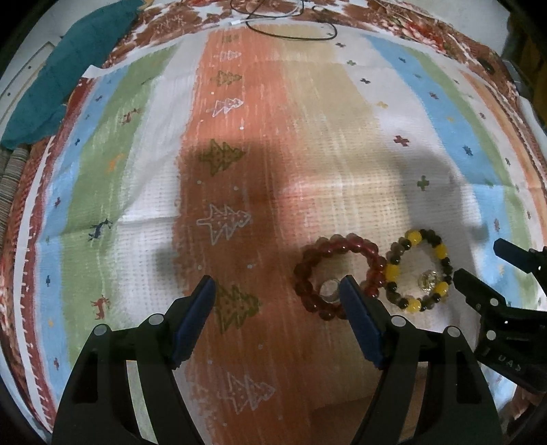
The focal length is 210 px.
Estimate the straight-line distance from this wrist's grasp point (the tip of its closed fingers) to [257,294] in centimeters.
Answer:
2.6

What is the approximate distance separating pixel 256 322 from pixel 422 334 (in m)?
0.111

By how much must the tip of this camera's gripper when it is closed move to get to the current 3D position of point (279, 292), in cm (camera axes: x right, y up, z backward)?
(0.2, -1.3, -1.7)

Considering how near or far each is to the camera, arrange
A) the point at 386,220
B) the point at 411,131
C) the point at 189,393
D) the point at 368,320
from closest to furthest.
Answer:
the point at 368,320 < the point at 189,393 < the point at 386,220 < the point at 411,131

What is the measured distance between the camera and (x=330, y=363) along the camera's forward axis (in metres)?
0.132

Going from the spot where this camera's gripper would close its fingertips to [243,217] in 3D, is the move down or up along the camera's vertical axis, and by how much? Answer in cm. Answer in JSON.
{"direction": "up", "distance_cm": 4.1}

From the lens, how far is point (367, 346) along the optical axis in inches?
2.64

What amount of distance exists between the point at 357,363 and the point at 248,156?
199mm

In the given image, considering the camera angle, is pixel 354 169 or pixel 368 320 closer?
pixel 368 320

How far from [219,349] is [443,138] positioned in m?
0.343

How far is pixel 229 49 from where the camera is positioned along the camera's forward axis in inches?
9.54

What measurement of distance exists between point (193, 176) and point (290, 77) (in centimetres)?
17.6

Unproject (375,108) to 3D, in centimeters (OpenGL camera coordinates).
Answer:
(11.8, 14.1, -20.4)

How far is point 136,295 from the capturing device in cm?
14.1

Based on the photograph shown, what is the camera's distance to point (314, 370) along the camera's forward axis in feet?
0.424

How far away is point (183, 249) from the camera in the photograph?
15.4cm

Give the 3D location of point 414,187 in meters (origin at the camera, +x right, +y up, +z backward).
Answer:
(0.135, 0.038, -0.172)

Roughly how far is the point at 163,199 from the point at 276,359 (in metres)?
0.160

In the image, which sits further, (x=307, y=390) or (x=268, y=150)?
(x=268, y=150)

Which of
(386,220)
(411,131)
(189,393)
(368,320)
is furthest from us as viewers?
(411,131)

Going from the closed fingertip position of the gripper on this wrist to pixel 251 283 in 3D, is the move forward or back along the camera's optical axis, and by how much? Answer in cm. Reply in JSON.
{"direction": "forward", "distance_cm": 1.9}

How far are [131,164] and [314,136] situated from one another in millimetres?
194

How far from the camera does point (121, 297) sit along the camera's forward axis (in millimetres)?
140

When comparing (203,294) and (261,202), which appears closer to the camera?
(203,294)

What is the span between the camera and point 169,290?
14.4 centimetres

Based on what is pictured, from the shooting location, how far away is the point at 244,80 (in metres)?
0.215

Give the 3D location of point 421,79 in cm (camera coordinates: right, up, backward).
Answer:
(26.0, 26.3, -24.1)
